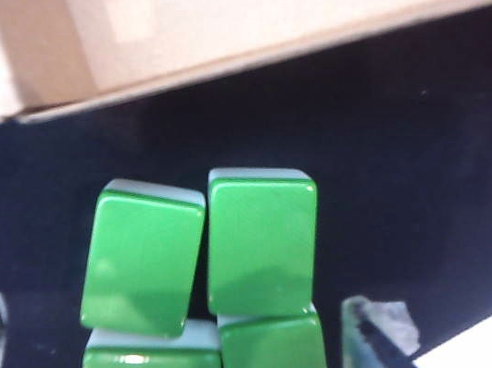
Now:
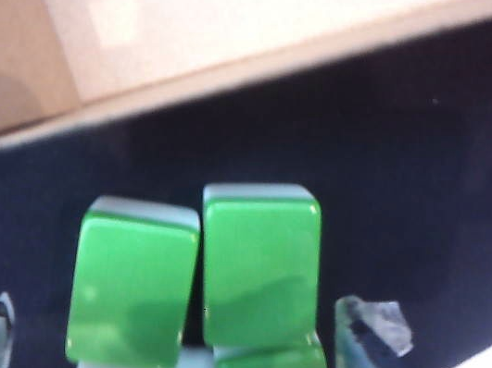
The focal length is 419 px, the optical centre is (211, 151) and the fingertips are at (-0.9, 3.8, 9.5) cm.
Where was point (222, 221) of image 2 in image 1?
[226, 199]
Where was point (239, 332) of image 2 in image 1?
[241, 301]
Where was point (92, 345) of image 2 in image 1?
[105, 314]
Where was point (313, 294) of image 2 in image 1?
[310, 266]
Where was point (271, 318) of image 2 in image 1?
[271, 289]
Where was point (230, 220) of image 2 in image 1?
[233, 198]
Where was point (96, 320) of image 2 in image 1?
[109, 290]
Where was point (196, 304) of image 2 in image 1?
[201, 279]
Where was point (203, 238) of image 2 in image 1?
[208, 216]
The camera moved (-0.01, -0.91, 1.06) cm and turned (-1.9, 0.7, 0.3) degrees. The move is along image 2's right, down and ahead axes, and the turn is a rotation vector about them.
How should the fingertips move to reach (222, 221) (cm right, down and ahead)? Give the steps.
Match in image 1: (226, 199)
Lens distortion: small
With the camera's turn undone = (226, 199) rotated by (1.9, -0.7, -0.3) degrees = (221, 185)
Disparity in y = 185 − 221 = -36 px
Pixels from centre = 185 − 151 = 34 px
Depth = (focal length × move down − pixels from centre × move ahead) ÷ disparity = (419 × (-0.91) − 34 × 1.06) ÷ (-36) = (-381.29 − 36.04) ÷ (-36) = -417.33 ÷ (-36) = 11.6 cm
Right of the camera = (x − centre x) × depth ÷ focal length = (222 − 211) × 11.6 ÷ 419 = 0.3 cm
Down from the camera = (y − centre y) × depth ÷ focal length = (221 − 151) × 11.6 ÷ 419 = 1.9 cm
From the fingertips = (right, down, depth) − fingertips = (0.3, 1.9, 11.6) − (-0.9, 3.8, 9.5) = (1.2, -1.9, 2.1) cm
Between the fingers? no
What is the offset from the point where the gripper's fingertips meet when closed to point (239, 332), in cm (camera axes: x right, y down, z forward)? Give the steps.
Match in image 1: (241, 301)
Lens distortion: small
With the camera's turn undone = (241, 301) rotated by (1.9, -0.7, -0.3) degrees = (236, 285)
Disparity in y = 285 − 332 = -47 px
Pixels from centre = 285 − 151 = 134 px
Depth = (focal length × move down − pixels from centre × move ahead) ÷ disparity = (419 × (-0.91) − 134 × 1.06) ÷ (-47) = (-381.29 − 142.04) ÷ (-47) = -523.33 ÷ (-47) = 11.1 cm
Right of the camera = (x − centre x) × depth ÷ focal length = (239 − 211) × 11.1 ÷ 419 = 0.7 cm
Down from the camera = (y − centre y) × depth ÷ focal length = (332 − 151) × 11.1 ÷ 419 = 4.8 cm
From the fingertips = (right, down, depth) − fingertips = (0.7, 4.8, 11.1) − (-0.9, 3.8, 9.5) = (1.6, 1.0, 1.6) cm
Between the fingers? maybe
